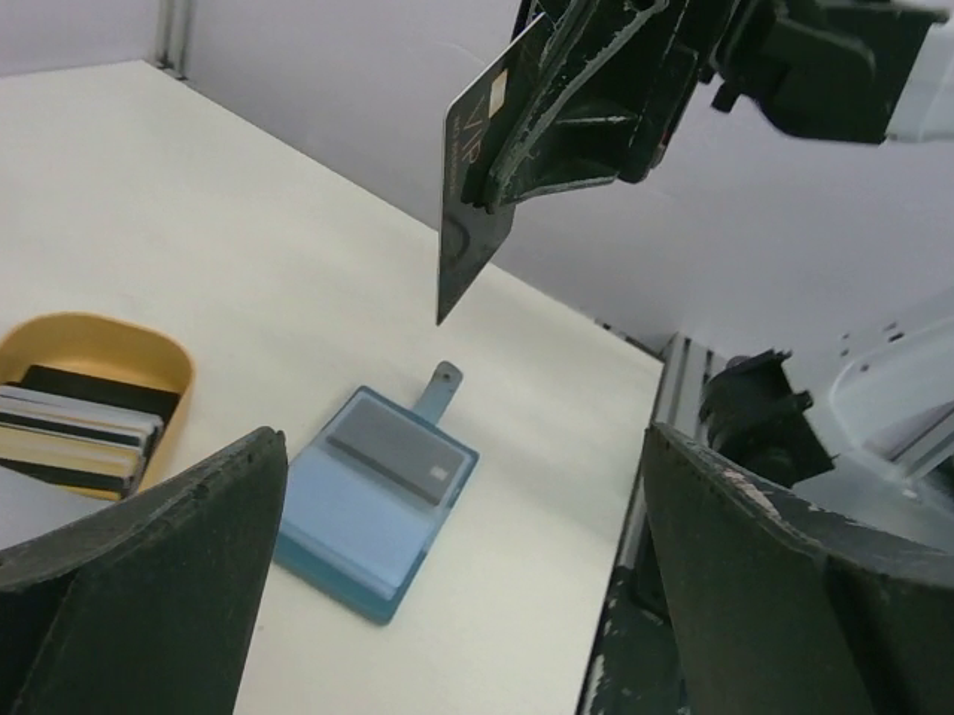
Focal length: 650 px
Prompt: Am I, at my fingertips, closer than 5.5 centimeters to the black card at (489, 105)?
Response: No

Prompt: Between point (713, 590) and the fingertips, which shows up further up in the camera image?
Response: The fingertips

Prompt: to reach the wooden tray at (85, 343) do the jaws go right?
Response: No

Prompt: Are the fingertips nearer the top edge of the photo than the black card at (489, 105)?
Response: No

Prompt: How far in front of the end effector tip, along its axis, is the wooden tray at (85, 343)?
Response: Around 17.8 centimeters

